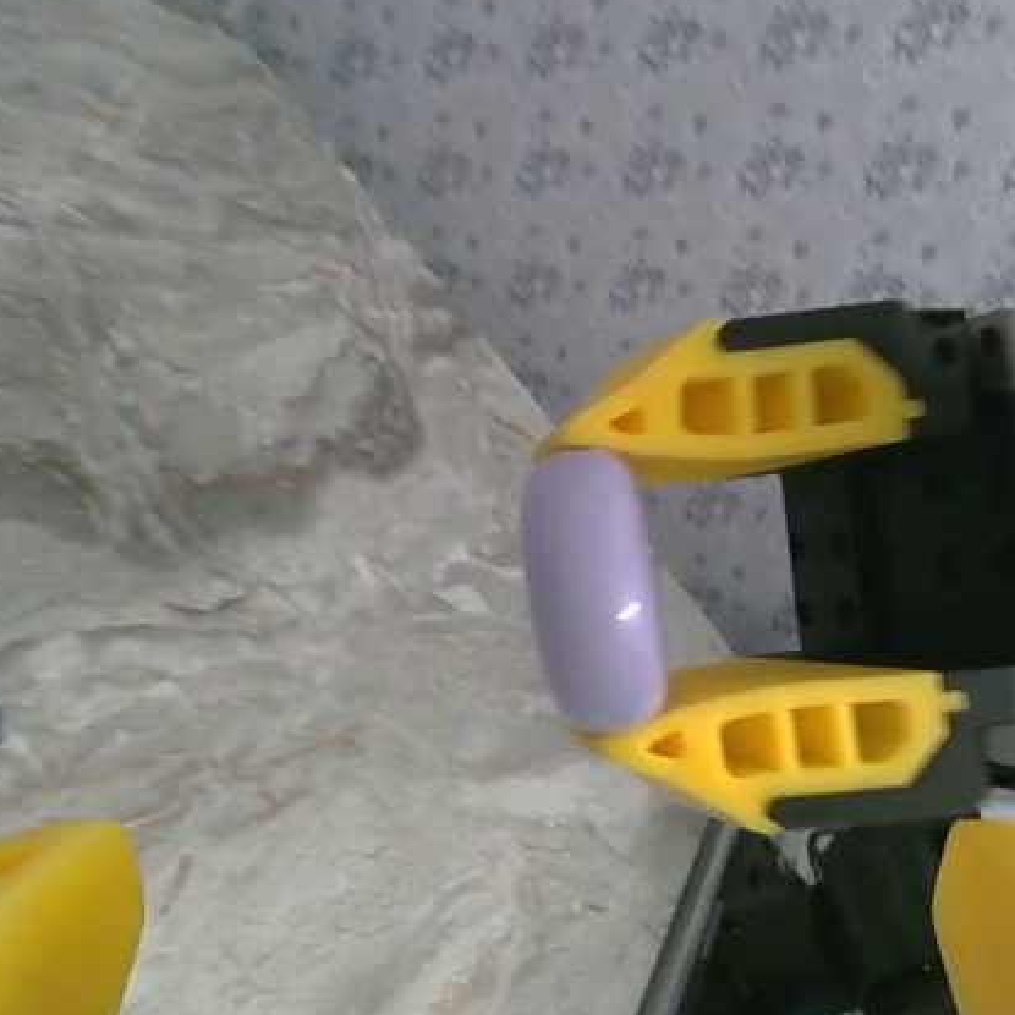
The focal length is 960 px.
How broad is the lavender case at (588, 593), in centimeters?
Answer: Close to 2.1 centimeters.
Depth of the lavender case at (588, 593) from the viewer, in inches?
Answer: Its depth is about 5.8 inches.
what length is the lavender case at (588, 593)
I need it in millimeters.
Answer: It's 46 millimeters long.
